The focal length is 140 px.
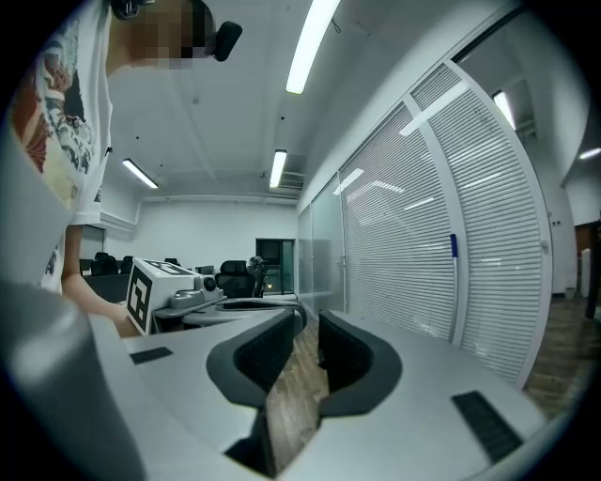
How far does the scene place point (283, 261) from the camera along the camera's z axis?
14.674 feet

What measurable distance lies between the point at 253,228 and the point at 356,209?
3.264m

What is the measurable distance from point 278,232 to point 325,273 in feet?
7.892

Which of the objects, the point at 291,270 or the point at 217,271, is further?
the point at 291,270

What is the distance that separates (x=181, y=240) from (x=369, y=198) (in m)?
4.612

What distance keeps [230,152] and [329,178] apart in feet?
8.118

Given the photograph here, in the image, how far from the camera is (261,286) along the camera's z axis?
6.611ft

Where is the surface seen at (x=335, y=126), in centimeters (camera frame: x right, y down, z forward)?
(49.7, -180.6, 185.2)

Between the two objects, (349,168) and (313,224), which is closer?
(349,168)

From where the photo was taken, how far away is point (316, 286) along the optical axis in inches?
104.17

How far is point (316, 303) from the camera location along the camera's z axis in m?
2.597

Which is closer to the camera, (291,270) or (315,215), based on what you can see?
(315,215)

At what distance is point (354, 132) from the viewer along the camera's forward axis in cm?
144.3

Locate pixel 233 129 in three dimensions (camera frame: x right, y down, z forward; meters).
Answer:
(-1.391, -2.198, 2.192)

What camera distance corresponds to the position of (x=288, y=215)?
4.389 meters

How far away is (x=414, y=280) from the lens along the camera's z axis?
82.6 cm

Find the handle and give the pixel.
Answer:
(454, 246)

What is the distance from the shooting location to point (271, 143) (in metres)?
2.693
